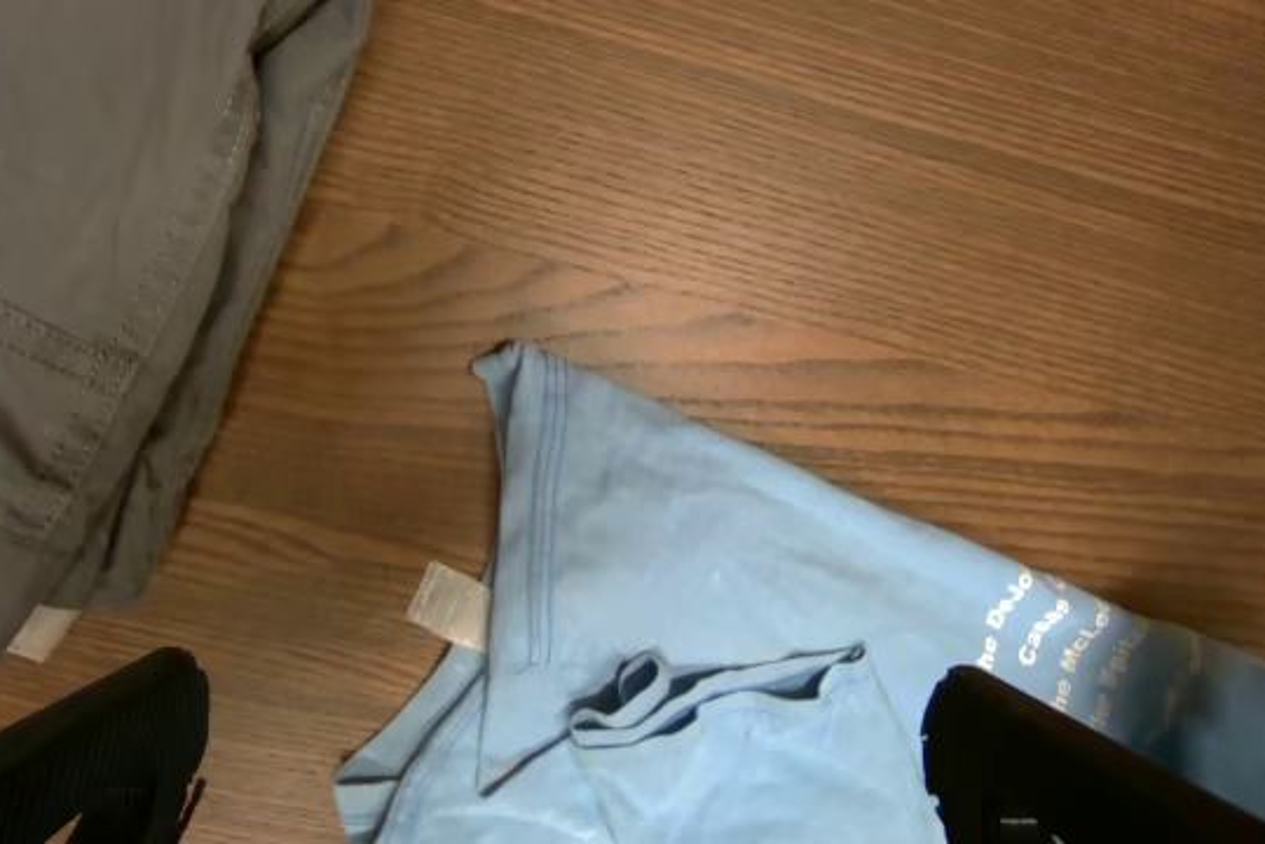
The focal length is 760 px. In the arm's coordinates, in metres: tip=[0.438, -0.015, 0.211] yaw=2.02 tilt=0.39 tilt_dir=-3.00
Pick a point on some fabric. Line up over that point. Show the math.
Fabric: at (71, 141)
Going straight down, the gripper lands at: (502, 463)
Offset right in the image ~ -0.117 m
Offset up in the image ~ 0.098 m
Image right, in the arm's axes = (cos(yaw), sin(yaw)) = (cos(2.02), sin(2.02)) = (-0.434, 0.901)
Image up, in the arm's axes = (-sin(yaw), cos(yaw)) = (-0.901, -0.434)
Move = offset right * image right + offset up * image up = -0.117 * (-0.434, 0.901) + 0.098 * (-0.901, -0.434) = (-0.038, -0.148) m
Goal = tip + move = (0.438, -0.015) + (-0.038, -0.148) = (0.400, -0.163) m
Distance to move = sqrt((-0.038)**2 + (-0.148)**2) = 0.153 m
Already lined up (within 0.02 m)? 0.153 >= 0.02, so no
